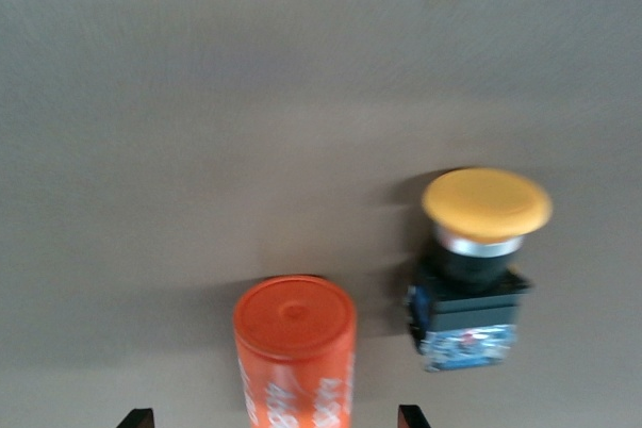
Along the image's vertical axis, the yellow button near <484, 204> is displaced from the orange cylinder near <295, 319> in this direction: up.
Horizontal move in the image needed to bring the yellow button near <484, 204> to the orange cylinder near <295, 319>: left.
